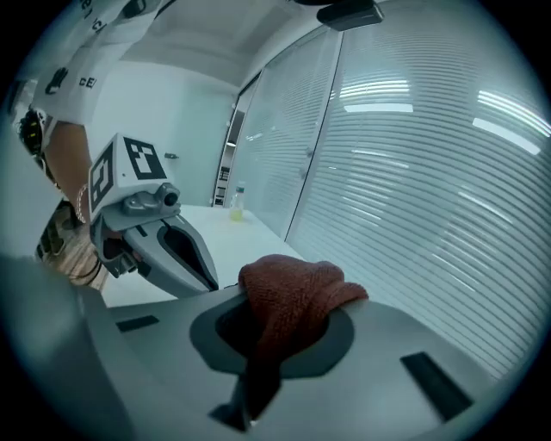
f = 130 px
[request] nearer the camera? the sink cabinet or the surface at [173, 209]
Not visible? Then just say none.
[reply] none
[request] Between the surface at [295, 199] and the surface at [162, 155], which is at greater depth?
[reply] surface at [162, 155]
